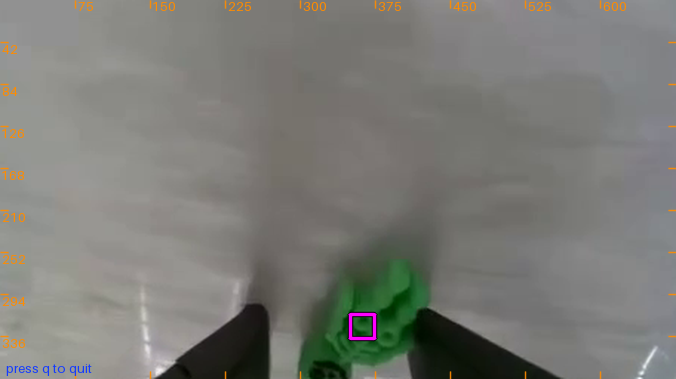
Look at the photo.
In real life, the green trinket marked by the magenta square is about 3 cm long.
